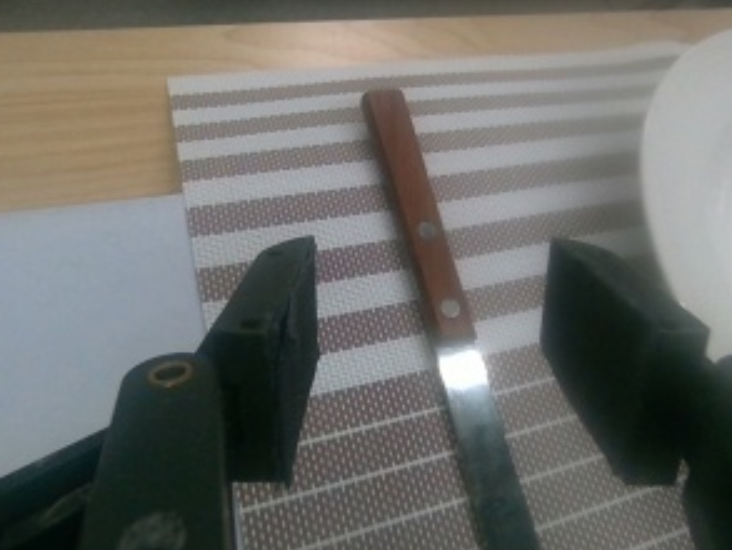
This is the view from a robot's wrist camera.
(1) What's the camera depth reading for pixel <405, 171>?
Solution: ~187 mm
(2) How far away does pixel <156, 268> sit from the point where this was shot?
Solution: ~165 mm
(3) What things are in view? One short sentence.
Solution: A metal-bladed utensil with a brown handle, a striped placemat, part of a white dish, a pale flat sheet, a wooden table and black gripper fingers.
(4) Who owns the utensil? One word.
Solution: Unknown
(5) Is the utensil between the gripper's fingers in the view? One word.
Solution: Yes
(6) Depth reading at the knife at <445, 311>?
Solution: ~173 mm
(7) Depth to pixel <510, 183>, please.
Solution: ~203 mm
